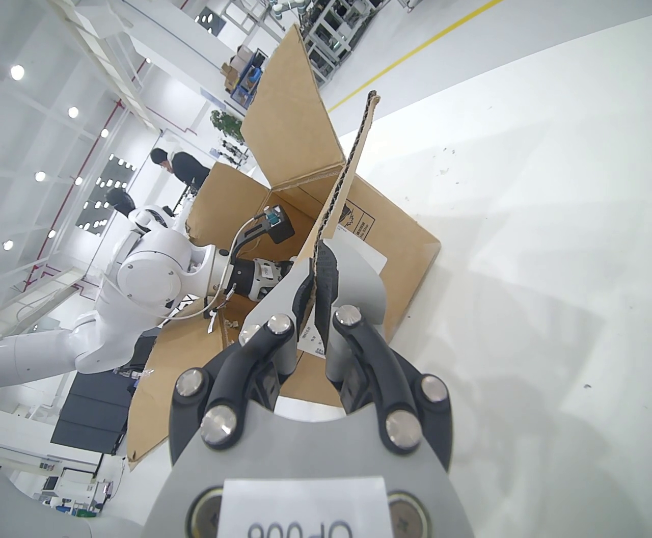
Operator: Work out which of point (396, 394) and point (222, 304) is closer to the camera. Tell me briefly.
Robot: I'd say point (396, 394).
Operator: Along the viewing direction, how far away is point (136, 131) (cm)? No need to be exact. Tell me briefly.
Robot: The camera is 652 centimetres from point (136, 131).
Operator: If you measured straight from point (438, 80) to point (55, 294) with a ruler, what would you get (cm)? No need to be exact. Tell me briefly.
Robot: It comes to 889 centimetres.
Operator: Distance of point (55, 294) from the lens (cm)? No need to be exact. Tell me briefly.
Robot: It's 591 centimetres away.
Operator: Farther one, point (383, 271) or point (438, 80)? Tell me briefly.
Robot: Point (438, 80), I'd say.
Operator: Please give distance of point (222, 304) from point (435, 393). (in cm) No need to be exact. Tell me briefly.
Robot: I'd say 35 centimetres.
